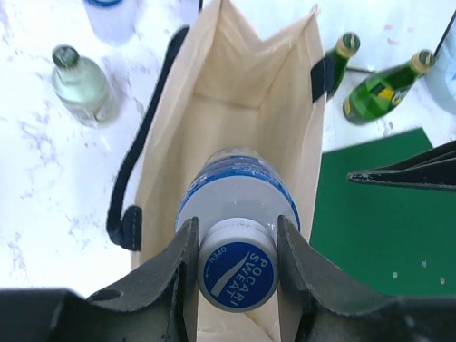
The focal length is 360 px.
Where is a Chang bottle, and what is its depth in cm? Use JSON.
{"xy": [382, 92], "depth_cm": 52.8}
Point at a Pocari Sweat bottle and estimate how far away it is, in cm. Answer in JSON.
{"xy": [237, 196], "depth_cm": 15.3}
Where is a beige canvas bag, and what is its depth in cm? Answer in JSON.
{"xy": [233, 87], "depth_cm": 48.9}
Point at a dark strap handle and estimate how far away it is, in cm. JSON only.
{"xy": [124, 230], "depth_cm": 28.8}
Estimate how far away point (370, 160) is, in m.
0.619
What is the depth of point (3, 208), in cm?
50.2
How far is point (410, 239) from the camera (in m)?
0.562
